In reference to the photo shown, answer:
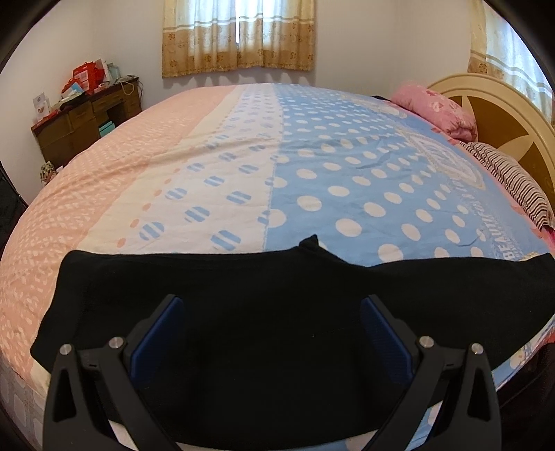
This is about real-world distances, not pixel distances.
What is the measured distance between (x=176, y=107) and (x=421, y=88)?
4.636 ft

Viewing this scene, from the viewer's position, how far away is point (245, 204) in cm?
25.1

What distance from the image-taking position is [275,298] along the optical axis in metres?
0.159

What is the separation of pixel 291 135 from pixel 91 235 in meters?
0.402

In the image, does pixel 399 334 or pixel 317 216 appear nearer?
pixel 399 334

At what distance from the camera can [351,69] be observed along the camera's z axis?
155.5 centimetres

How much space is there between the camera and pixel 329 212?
247 millimetres

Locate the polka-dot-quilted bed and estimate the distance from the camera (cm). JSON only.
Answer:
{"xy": [312, 166], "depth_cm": 32.1}

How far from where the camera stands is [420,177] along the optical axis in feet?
1.100

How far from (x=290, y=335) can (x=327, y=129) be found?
1.567 feet

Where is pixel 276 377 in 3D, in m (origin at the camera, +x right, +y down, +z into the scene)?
(0.004, 0.093, 0.119)

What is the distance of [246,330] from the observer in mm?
141

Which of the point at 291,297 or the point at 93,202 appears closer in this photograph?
the point at 291,297

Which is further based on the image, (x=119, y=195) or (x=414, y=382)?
(x=119, y=195)

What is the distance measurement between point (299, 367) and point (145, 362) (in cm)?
10.1

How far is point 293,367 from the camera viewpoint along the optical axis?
0.124m

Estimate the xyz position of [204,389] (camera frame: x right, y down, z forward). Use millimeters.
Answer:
(-43, 99, 108)

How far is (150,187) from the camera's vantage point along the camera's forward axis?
268 millimetres

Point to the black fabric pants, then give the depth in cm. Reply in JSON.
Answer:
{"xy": [263, 312], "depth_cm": 15.1}
